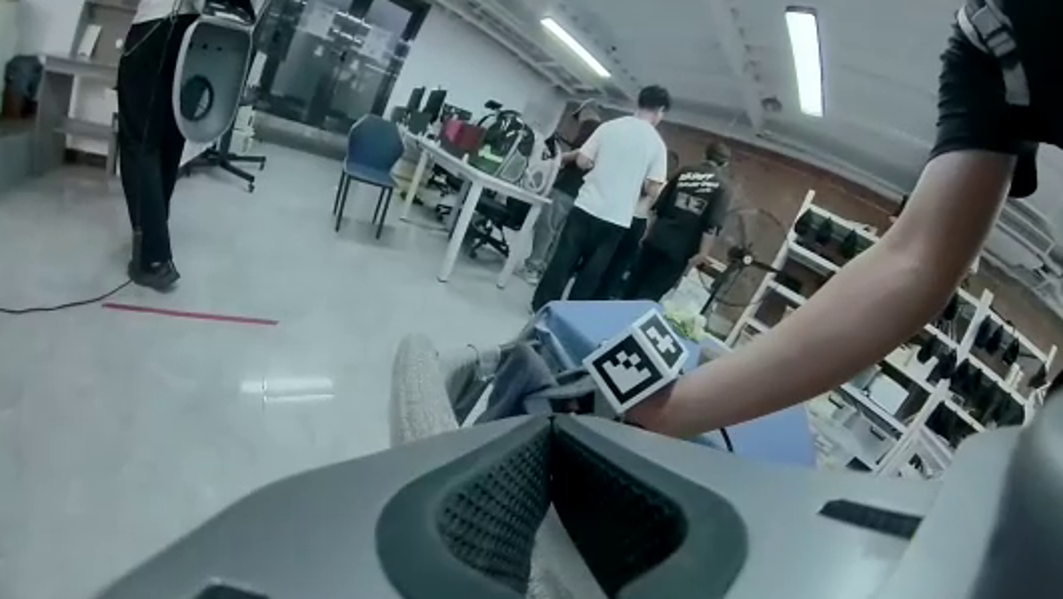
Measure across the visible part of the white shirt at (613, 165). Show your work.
Physical span ≈ 43.9 cm
Endpoints: (584, 144), (641, 185)
Apparent span = √((641 − 584)² + (185 − 144)²) = 70 px
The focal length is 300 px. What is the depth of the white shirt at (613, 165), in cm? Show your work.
Distance from the camera = focal length × physical span / apparent span = 300 × 43.9 / 70 = 188.1 cm
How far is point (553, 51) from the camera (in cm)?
417.7
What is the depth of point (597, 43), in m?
3.623
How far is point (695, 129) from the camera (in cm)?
407.8
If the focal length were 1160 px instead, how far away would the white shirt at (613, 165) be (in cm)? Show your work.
Distance from the camera = focal length × physical span / apparent span = 1160 × 43.9 / 70 = 727.5 cm
